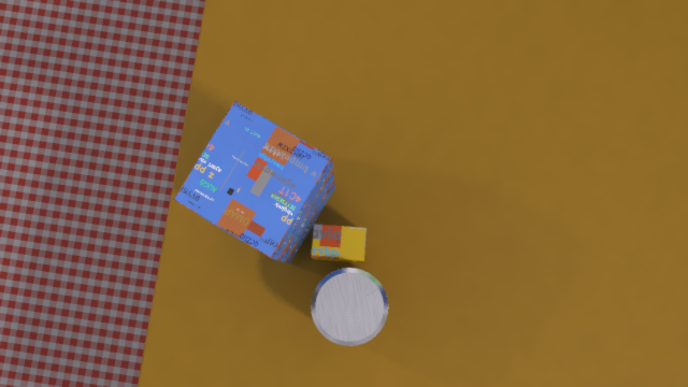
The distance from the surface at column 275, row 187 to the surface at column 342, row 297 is 5.3 inches.
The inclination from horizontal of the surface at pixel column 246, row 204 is 0 degrees.
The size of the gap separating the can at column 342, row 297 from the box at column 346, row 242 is 0.3 inches.
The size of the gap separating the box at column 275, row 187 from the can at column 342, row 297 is 1.5 inches.
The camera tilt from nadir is 6 degrees.
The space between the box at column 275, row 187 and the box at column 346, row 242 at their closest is 0.2 inches.
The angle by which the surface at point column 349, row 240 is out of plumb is 90 degrees.
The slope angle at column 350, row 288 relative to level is 0 degrees.
